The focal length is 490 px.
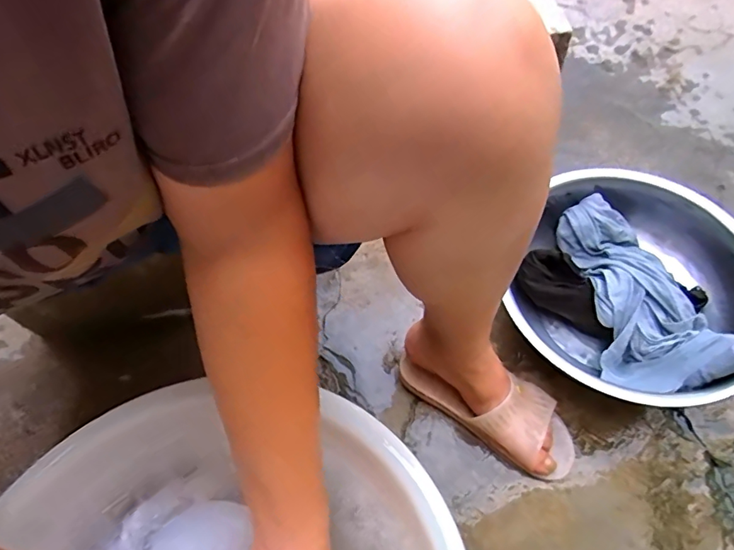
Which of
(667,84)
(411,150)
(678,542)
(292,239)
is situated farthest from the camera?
(667,84)

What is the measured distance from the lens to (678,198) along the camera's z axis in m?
0.683

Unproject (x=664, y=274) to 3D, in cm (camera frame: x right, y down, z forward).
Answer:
(40.8, 0.0, 63.7)

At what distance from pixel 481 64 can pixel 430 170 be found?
2.32 inches

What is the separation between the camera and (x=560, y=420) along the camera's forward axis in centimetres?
61.1

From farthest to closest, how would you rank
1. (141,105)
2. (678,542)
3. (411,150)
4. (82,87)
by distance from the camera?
(678,542)
(411,150)
(141,105)
(82,87)

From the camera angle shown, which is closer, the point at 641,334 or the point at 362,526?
the point at 362,526

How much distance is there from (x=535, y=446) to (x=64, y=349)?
613 millimetres

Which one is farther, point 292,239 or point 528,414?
point 528,414

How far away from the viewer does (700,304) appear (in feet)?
2.127

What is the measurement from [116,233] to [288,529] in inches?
8.99

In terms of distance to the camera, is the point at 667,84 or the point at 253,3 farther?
the point at 667,84

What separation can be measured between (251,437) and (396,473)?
5.34 inches

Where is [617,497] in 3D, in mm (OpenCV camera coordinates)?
(306, 272, 574)

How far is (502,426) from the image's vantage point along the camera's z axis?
568mm

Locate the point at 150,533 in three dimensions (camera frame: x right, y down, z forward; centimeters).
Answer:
(-18.8, 22.8, 45.4)

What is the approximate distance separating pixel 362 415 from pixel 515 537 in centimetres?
28.8

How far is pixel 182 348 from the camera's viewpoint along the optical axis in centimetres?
67.4

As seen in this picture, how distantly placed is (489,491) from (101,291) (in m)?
0.577

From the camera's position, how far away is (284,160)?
272mm

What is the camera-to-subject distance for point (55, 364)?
676 millimetres

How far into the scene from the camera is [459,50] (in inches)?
8.29

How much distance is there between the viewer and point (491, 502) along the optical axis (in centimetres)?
57.2
